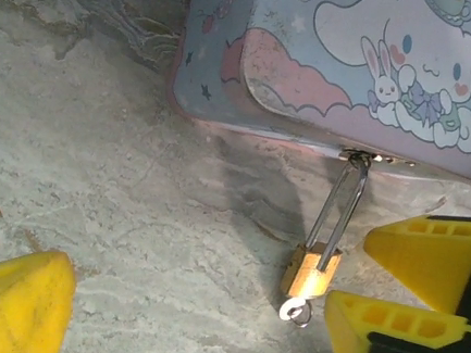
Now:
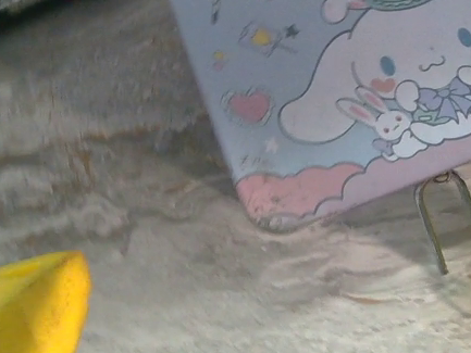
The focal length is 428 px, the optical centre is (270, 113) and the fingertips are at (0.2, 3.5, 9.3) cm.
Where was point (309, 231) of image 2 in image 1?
[254, 147]
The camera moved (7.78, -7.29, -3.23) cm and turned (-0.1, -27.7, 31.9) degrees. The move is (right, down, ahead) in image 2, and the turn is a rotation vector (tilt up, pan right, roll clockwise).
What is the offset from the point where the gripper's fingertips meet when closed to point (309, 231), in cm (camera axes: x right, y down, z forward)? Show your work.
In image 1: (254, 147)
Lens distortion: small
Without the rotation = (254, 147) rotated by (0.1, 27.7, -31.9) degrees = (487, 92)
Disparity in x = 487 − 309 = 178 px
Pixels from centre = 487 − 270 = 217 px
Depth = (focal length × move right − pixels from centre × move ahead) ÷ disparity = (428 × 7.78 − 217 × (-3.23)) ÷ 178 = (3329.84 − (-700.91)) ÷ 178 = 4030.75 ÷ 178 = 22.6 cm
Right of the camera = (x − centre x) × depth ÷ focal length = (309 − 270) × 22.6 ÷ 428 = 2.1 cm
Down from the camera = (y − centre y) × depth ÷ focal length = (231 − 113) × 22.6 ÷ 428 = 6.2 cm
From the fingertips = (right, down, depth) − fingertips = (2.1, 6.2, 22.6) − (0.2, 3.5, 9.3) = (1.9, 2.7, 13.3) cm
If I closed now, would that point be between the fingertips? no
